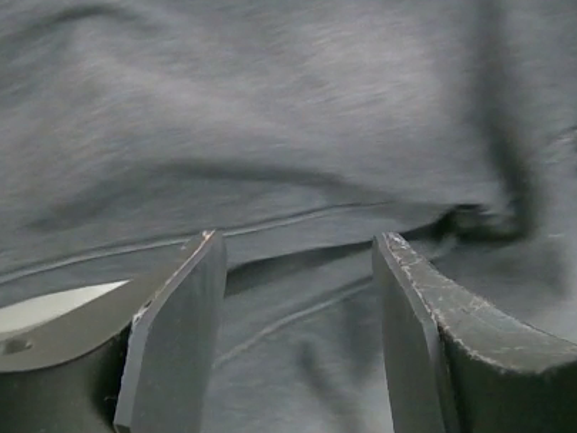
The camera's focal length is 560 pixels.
What is the true 3D distance from the surface at (x=436, y=14) to the surface at (x=460, y=228)? Measure in cm. 13.0 centimetres
what's the real distance the surface at (x=356, y=47) to the surface at (x=512, y=335)
Measure in cm. 24.5 centimetres
Report the depth value at the surface at (x=356, y=47). Measure in cm. 29.7 centimetres
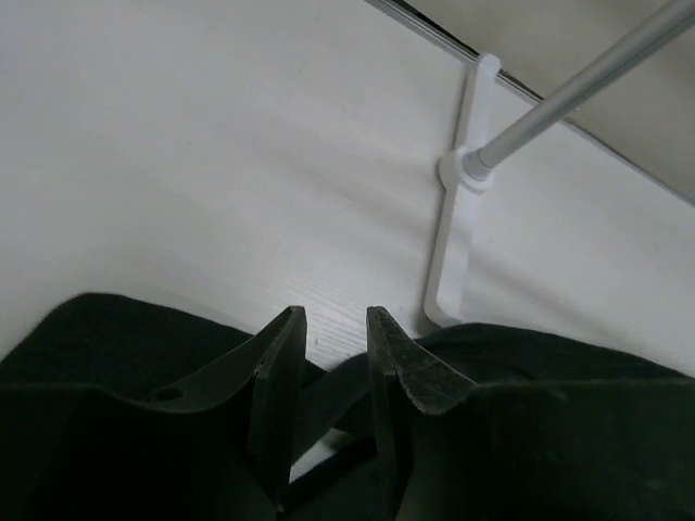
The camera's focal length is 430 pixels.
What is the true 3D distance from the surface at (x=314, y=237) to the surface at (x=521, y=90)? Measure in cm. 41.0 centimetres
what's the real distance the surface at (x=0, y=361) to the surface at (x=222, y=41)
Measure in cm. 34.0 centimetres
Report the depth value at the surface at (x=521, y=90). Measure in cm. 59.7 centimetres
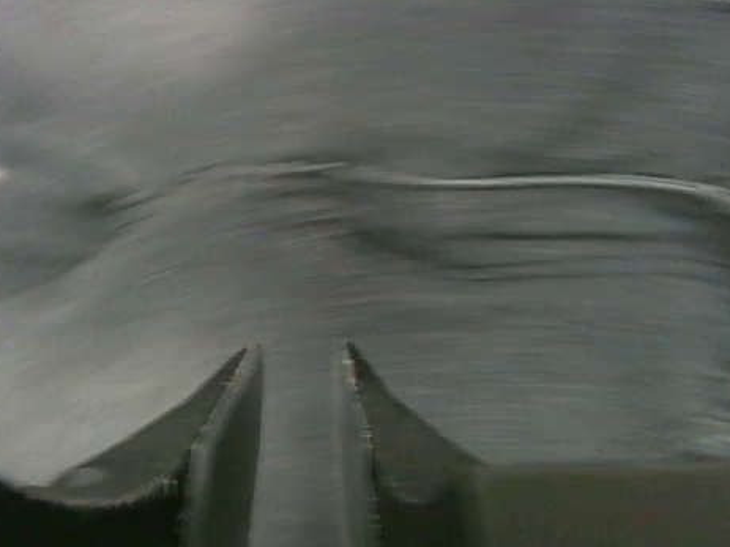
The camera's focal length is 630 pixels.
What is the true 3D distance from the surface at (x=361, y=342) to the surface at (x=563, y=448)? Measure in cm. 7.3 centimetres
what's the real distance the surface at (x=295, y=352) to the surface at (x=521, y=37)
Measure in cm. 13.5 centimetres
Report the depth value at the surface at (x=268, y=424). Measure in cm. 21.9 centimetres
